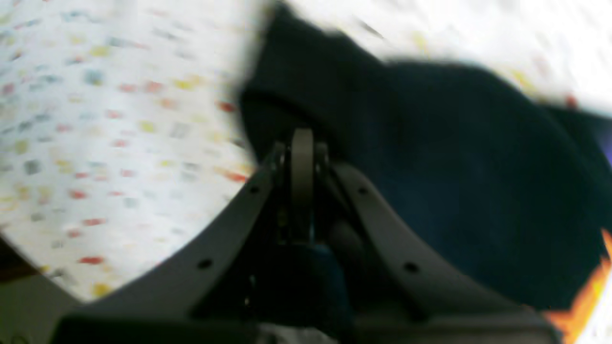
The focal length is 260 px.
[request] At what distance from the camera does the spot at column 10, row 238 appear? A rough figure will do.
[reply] Estimated at 24 cm.
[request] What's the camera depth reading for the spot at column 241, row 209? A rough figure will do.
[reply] 8 cm from the camera.
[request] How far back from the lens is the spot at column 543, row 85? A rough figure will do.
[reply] Its depth is about 17 cm.
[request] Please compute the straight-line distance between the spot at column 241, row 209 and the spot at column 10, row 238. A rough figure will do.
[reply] About 31 cm, straight-line.
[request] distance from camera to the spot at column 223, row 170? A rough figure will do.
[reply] About 21 cm from the camera.
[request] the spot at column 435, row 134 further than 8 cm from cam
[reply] yes
